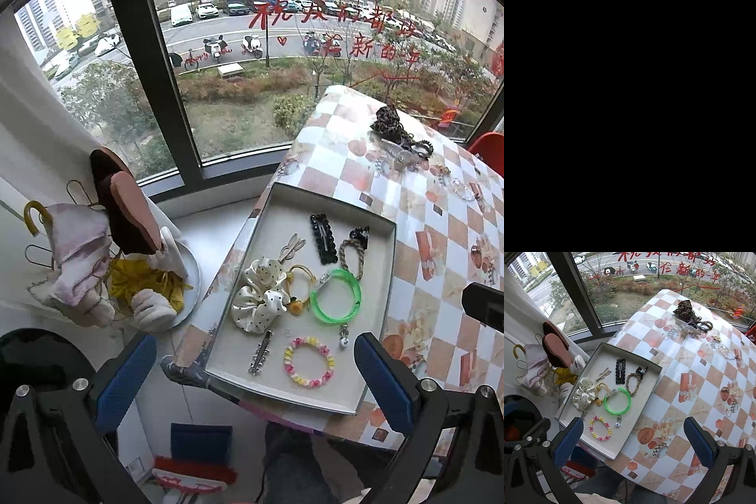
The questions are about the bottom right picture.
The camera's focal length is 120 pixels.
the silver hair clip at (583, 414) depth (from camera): 32.8 cm
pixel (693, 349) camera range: 37.1 cm
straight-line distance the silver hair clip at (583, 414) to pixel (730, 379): 51.7 cm
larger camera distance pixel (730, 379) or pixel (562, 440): pixel (730, 379)
